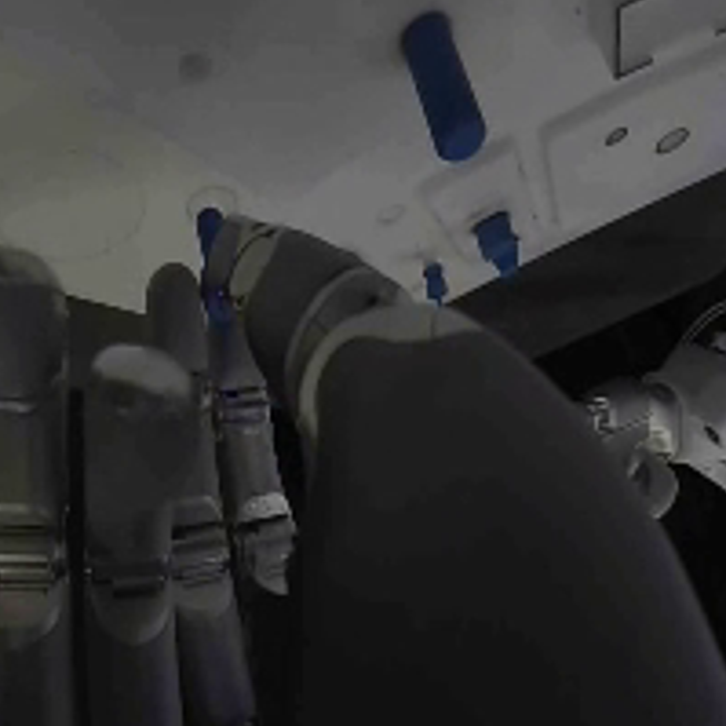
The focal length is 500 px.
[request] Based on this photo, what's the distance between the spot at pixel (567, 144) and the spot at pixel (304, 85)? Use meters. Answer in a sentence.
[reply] I'd say 0.152 m.
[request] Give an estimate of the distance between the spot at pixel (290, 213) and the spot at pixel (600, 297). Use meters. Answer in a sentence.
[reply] That's roughly 0.409 m.
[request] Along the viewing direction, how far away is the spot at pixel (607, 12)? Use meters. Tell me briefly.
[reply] About 0.150 m from the camera.
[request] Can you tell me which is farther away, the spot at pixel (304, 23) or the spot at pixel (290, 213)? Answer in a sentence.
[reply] The spot at pixel (290, 213) is farther.
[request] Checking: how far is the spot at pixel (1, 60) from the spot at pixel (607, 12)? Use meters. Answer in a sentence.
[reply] I get 0.196 m.
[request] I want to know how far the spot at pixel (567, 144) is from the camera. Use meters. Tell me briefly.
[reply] Roughly 0.242 m from the viewpoint.
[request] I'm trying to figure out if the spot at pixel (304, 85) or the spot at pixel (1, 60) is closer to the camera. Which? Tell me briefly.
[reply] the spot at pixel (1, 60)
